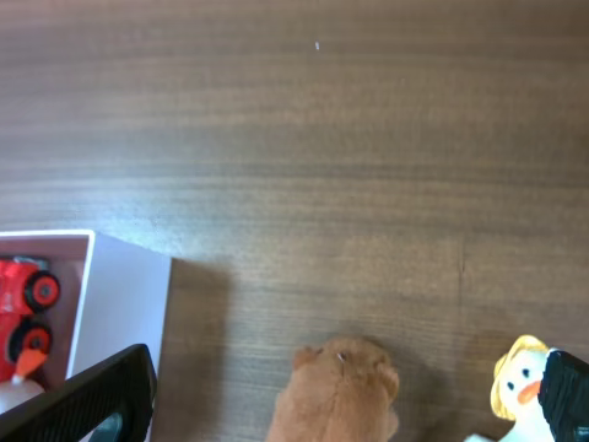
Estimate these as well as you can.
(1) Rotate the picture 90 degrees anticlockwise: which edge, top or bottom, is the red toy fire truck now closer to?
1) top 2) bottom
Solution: 2
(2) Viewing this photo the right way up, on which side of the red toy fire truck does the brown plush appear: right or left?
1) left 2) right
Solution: 2
